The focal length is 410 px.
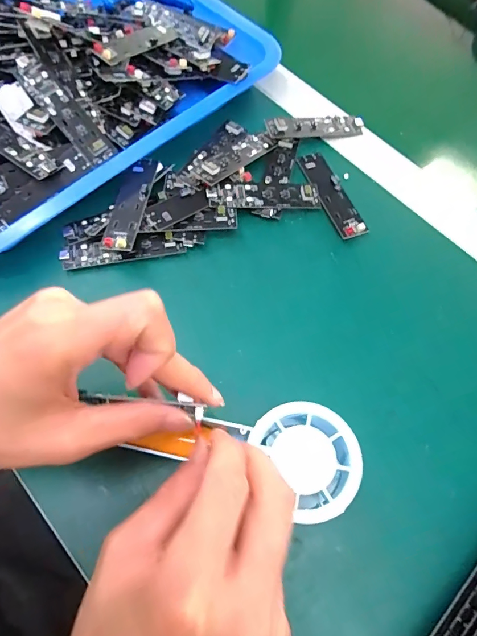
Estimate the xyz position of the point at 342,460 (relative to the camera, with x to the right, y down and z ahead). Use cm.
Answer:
(5.2, 7.1, 20.5)

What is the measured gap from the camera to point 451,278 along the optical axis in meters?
0.323

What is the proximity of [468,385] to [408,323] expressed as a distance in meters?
0.059

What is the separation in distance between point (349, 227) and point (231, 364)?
142 mm

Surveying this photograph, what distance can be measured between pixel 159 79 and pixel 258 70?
0.285ft

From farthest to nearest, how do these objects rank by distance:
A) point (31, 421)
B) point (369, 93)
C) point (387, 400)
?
1. point (369, 93)
2. point (387, 400)
3. point (31, 421)

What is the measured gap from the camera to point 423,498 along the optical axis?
256mm

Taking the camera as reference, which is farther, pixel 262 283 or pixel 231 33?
pixel 231 33

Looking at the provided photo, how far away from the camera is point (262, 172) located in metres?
0.341

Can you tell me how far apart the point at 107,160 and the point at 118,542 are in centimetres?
26.0

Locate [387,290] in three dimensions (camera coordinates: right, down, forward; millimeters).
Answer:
(115, -21, 317)

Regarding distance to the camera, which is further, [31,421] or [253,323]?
[253,323]

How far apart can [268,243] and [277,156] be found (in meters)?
0.084

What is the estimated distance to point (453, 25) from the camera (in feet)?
1.680

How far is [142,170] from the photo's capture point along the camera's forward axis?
1.080 feet

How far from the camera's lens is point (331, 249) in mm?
325

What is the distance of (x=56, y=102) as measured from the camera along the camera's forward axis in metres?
0.308

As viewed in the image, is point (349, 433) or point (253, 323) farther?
point (253, 323)

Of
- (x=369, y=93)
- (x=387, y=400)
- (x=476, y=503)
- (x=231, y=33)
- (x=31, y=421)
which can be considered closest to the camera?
(x=31, y=421)

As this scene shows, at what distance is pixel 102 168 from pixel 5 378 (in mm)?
202

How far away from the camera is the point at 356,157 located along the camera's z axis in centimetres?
37.1

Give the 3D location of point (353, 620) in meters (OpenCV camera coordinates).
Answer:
(0.064, 0.170, 0.231)

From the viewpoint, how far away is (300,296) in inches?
12.45
